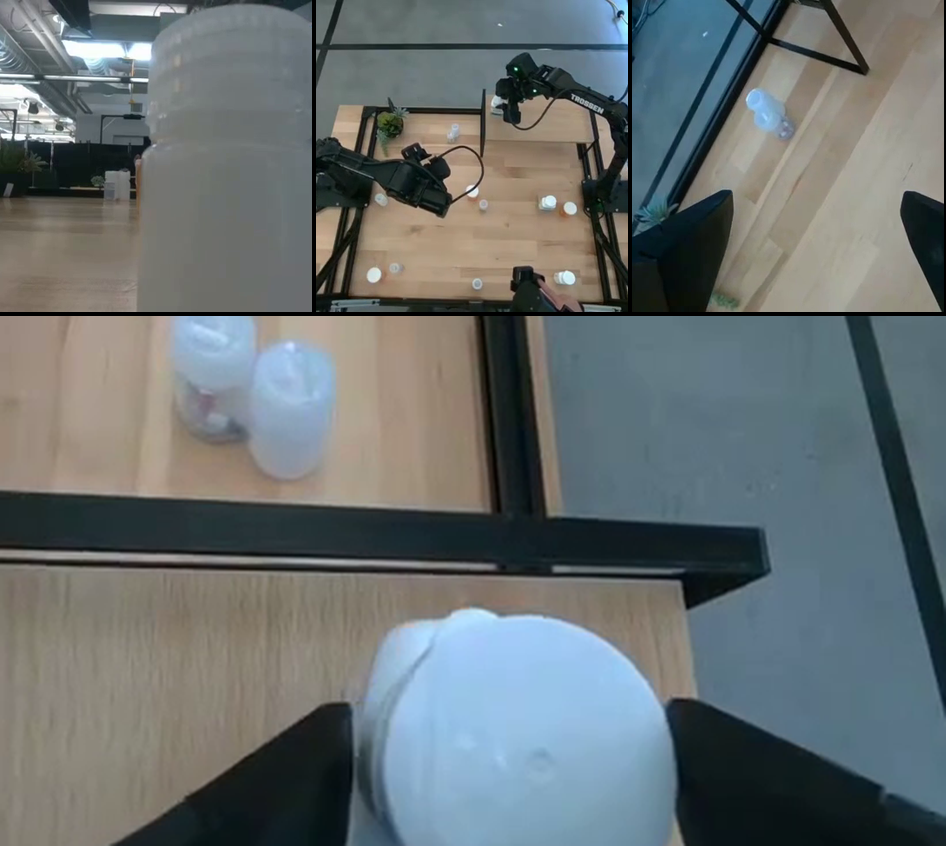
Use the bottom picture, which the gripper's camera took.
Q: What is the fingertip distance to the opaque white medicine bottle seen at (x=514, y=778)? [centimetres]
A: about 2.1 cm
